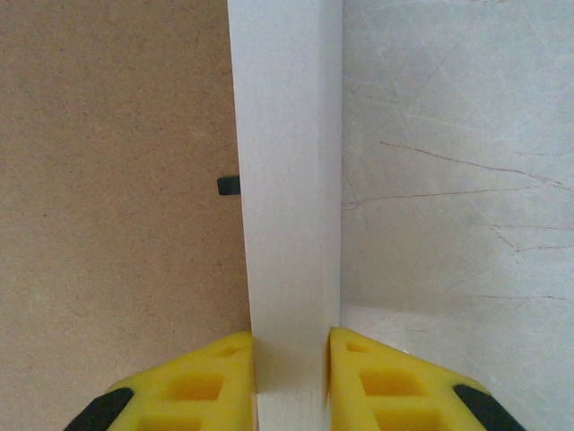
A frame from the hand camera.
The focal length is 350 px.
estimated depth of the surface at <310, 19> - 6.6 cm
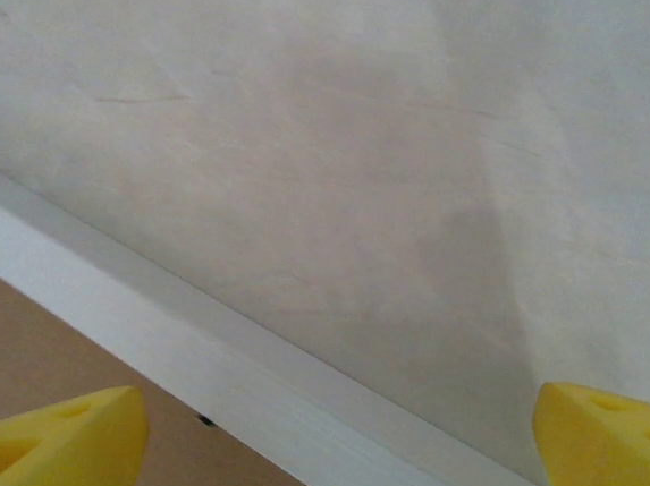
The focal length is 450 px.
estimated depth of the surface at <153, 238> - 14.6 cm
